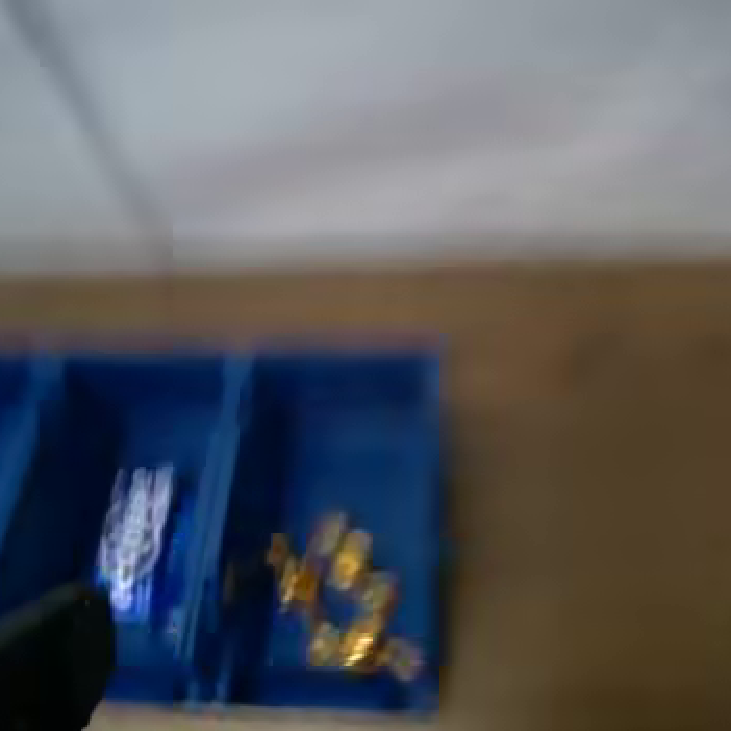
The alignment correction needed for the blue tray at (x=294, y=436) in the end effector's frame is 8.6 cm left and 13.8 cm down.
